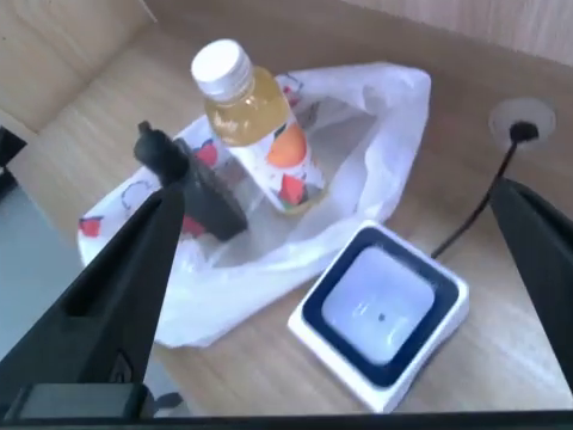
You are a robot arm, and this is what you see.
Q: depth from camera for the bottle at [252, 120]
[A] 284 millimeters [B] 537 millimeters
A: [A] 284 millimeters
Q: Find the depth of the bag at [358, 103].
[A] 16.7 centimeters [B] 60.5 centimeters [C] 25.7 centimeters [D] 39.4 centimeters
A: [D] 39.4 centimeters
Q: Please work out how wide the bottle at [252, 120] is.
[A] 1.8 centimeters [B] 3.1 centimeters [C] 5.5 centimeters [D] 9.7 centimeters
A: [C] 5.5 centimeters
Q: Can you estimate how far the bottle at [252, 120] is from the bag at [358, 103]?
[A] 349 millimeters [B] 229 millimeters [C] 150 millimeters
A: [C] 150 millimeters
